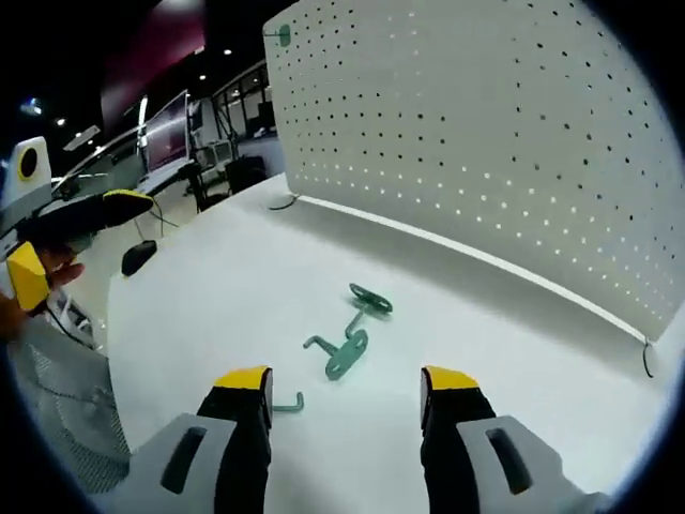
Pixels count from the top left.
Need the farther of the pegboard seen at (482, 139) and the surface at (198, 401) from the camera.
pegboard seen at (482, 139)
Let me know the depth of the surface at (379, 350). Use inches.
7
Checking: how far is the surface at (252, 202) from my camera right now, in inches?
17
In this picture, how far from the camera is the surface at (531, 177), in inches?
6
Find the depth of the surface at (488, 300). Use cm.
19
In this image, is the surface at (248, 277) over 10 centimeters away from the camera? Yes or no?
yes
